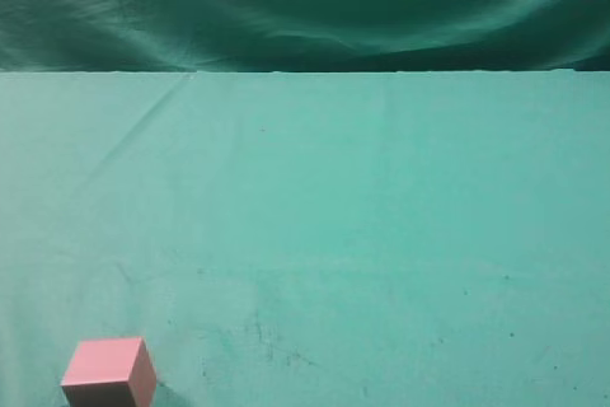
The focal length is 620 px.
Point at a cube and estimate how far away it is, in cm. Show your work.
Pixel: (109, 380)
Edges: (61, 386), (156, 379)
Apparent span = sqrt((156 - 61)**2 + (386 - 379)**2) = 95 px
Physical span ~ 4.4 cm
Distance from the camera = focal length * physical span / apparent span = 620 * 4.4 / 95 = 28.7 cm
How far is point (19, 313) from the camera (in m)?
0.37
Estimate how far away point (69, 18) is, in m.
0.68
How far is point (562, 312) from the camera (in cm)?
34.3
